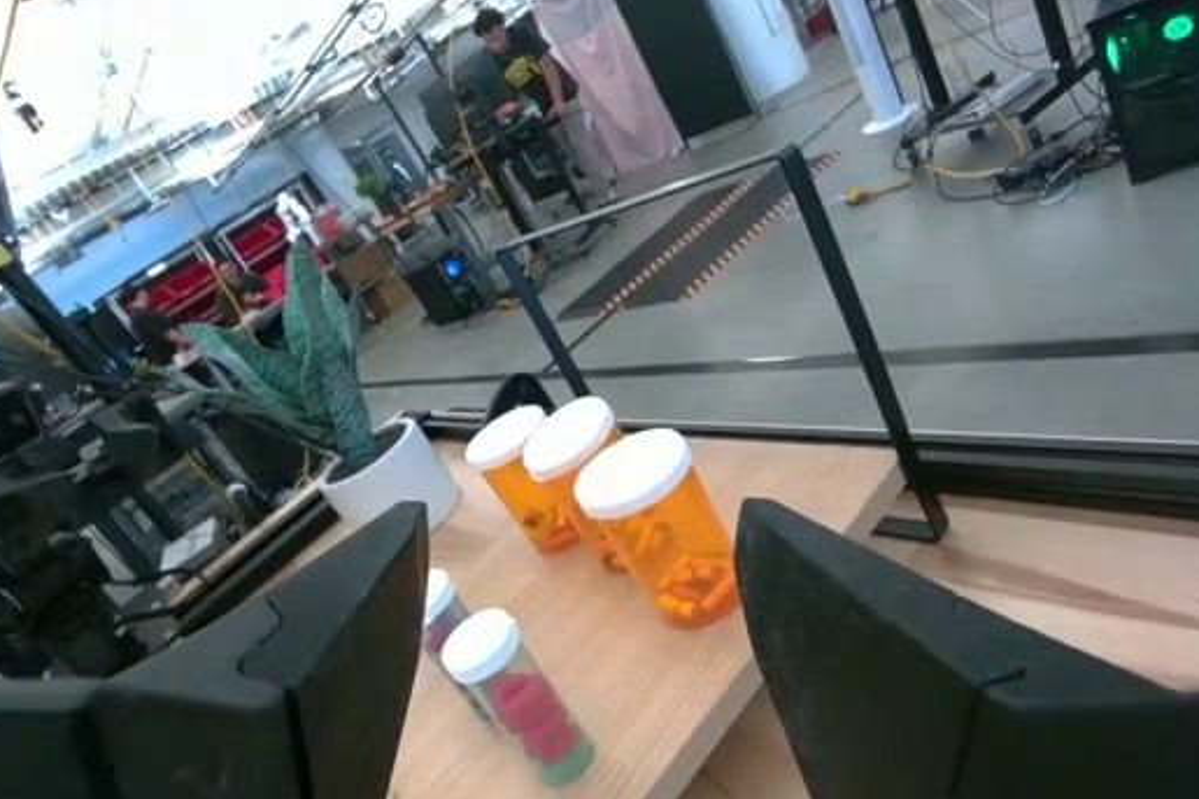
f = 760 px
- What length does the small orange bottle at (x=641, y=495) have, in meters? Number only.
= 0.078
- Do you know how wide the small orange bottle at (x=641, y=495) is, in meters? Number only.
= 0.038
- I want to know how far the round white cap at (x=497, y=446) is from the small orange bottle at (x=641, y=495). Use meters. Number only.
= 0.124
- depth of the round white cap at (x=497, y=446)
Use meters. Number only.
= 0.379
